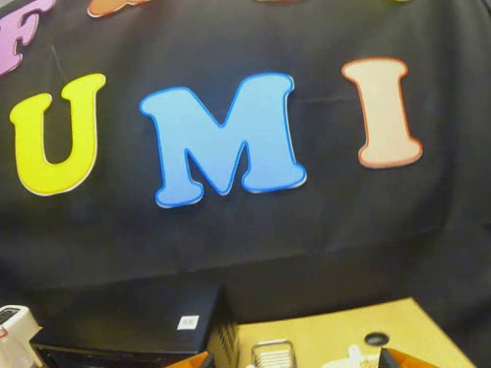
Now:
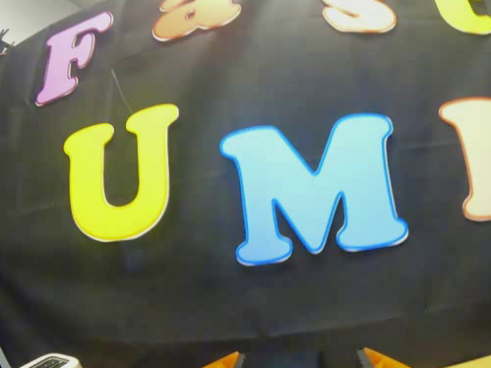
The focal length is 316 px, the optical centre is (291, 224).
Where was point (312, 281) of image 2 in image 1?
[222, 221]
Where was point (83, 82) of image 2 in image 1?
[26, 57]
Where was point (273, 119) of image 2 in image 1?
[187, 81]
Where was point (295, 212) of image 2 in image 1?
[205, 159]
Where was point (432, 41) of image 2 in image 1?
[347, 7]
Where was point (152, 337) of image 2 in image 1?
[90, 279]
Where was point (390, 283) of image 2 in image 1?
[288, 224]
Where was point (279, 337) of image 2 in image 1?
[195, 272]
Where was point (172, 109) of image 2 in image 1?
[100, 77]
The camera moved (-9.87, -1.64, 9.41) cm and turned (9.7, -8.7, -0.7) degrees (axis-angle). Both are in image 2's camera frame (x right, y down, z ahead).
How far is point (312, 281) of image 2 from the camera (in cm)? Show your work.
Match in image 1: (222, 221)
Lens distortion: too large to triangulate
Depth by eye ≈ 61.8 cm
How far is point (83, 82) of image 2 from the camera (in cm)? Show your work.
Match in image 1: (26, 57)
Lens distortion: too large to triangulate
Depth by eye ≈ 62.1 cm
